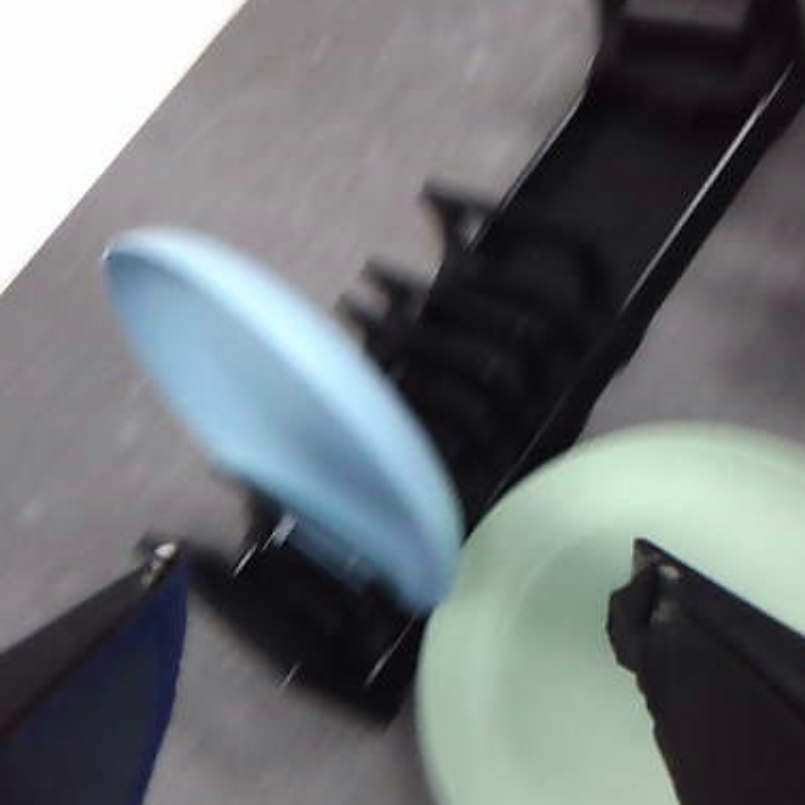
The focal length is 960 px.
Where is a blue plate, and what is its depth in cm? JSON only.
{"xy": [275, 412], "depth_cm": 46.6}
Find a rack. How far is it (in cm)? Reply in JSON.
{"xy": [648, 188], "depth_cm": 51.4}
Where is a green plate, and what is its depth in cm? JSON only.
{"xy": [573, 720], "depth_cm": 40.5}
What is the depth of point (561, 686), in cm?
41.4
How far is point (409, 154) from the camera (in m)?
0.625
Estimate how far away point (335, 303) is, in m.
0.590
